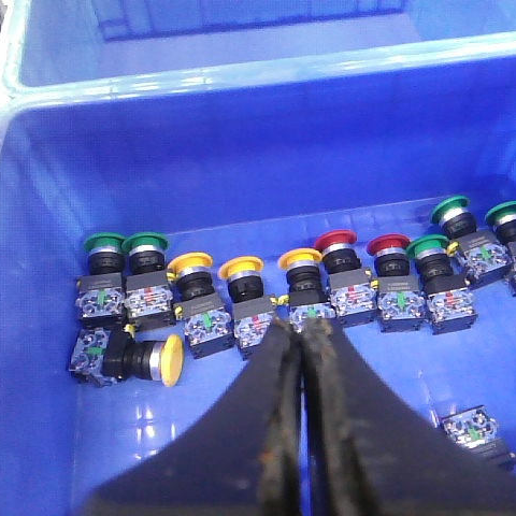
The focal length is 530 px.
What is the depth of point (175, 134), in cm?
39.2
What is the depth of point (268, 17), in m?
0.690
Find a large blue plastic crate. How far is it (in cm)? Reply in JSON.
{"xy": [68, 43], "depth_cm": 51.7}
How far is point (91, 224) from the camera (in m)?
0.449
